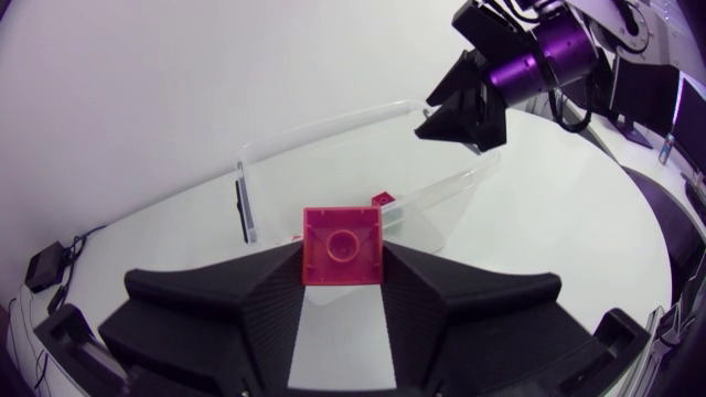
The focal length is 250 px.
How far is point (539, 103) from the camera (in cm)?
69.0
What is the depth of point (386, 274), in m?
0.090
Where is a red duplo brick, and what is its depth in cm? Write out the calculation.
Pixel: (344, 245)
Opposite edges: (302, 243), (382, 243)
Apparent span = 382 - 302 = 80 px
Real span ≈ 3.2 cm
Distance = focal length × real span / apparent span = 250 × 3.2 / 80 = 10.0 cm
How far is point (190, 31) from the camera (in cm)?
35.6
